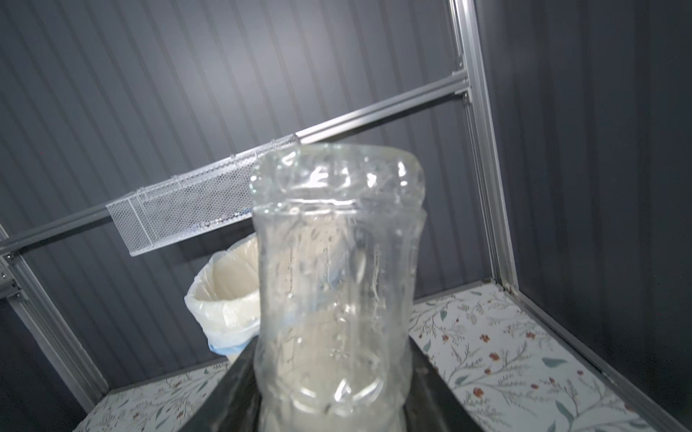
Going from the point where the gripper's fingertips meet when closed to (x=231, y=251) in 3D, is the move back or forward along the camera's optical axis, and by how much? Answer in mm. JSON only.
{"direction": "forward", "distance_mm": 379}

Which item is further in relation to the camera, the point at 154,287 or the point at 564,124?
the point at 154,287

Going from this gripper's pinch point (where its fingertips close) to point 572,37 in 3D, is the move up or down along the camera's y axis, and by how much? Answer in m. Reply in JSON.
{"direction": "up", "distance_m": 0.251}

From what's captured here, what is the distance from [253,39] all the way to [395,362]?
1.966 feet

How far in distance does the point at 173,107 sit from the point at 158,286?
438 mm

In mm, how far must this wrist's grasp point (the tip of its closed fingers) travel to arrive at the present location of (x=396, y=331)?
41

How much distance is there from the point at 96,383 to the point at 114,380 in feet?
0.144

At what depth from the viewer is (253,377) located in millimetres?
69

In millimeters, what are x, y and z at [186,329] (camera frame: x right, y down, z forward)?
(-418, 318, 691)

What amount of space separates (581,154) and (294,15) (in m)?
0.537

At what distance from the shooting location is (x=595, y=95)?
29.3 centimetres

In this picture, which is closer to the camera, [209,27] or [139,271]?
[209,27]

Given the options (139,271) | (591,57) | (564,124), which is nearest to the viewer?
(591,57)

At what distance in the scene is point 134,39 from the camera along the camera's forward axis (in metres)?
0.503

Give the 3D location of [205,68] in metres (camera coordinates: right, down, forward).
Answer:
(-0.271, -0.284, 0.515)

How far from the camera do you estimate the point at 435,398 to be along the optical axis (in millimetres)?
63

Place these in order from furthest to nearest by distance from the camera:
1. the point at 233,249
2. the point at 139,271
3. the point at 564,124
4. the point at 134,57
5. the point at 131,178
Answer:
the point at 139,271 → the point at 131,178 → the point at 134,57 → the point at 233,249 → the point at 564,124

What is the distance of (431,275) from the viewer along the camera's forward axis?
2.100 feet

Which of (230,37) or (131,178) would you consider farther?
(131,178)

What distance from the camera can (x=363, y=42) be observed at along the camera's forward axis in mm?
500

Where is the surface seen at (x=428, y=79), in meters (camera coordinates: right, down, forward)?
(0.203, -0.264, 0.517)

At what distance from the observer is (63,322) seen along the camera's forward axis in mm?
683

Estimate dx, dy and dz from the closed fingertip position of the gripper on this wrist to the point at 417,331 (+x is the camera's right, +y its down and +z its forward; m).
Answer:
(0.185, 0.199, 0.440)

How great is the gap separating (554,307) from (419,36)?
0.588m

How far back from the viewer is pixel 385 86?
0.522 meters

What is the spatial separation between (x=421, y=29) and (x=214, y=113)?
0.467m

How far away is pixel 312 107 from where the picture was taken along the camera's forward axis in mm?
534
